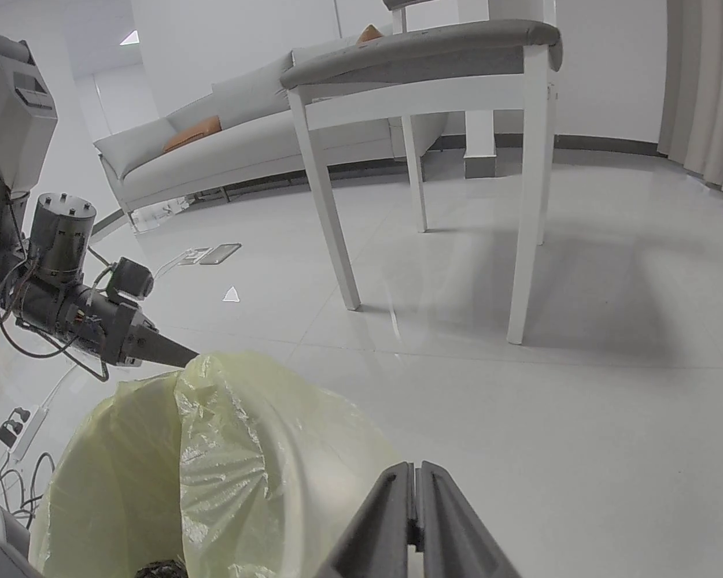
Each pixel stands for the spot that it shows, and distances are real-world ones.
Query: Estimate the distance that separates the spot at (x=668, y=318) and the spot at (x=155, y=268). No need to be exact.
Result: 168 cm
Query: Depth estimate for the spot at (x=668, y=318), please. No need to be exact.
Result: 38 cm
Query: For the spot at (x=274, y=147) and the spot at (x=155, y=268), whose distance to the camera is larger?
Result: the spot at (x=274, y=147)
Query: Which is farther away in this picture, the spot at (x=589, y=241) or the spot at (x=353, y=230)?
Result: the spot at (x=353, y=230)
